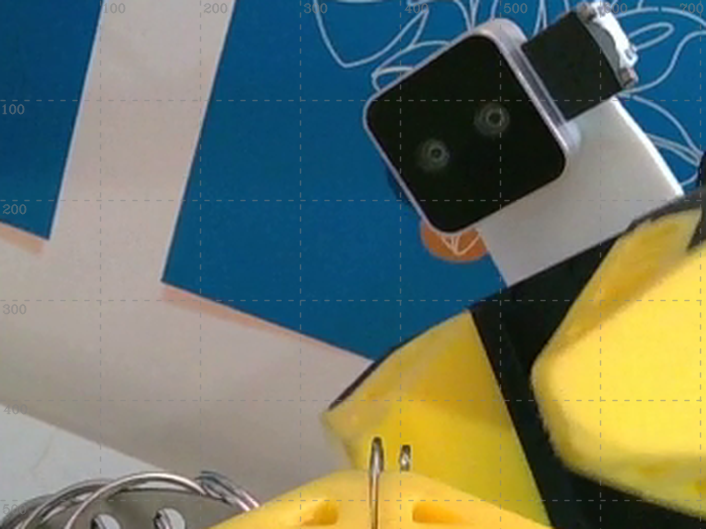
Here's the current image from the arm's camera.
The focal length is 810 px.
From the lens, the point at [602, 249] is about 18 cm away.
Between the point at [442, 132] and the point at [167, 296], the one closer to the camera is the point at [442, 132].
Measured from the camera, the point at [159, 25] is 66 cm away.
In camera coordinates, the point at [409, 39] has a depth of 62 cm.
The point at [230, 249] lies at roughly 69 cm from the camera.
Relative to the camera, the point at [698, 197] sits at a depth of 15 cm.
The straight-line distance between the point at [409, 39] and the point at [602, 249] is 47 cm.
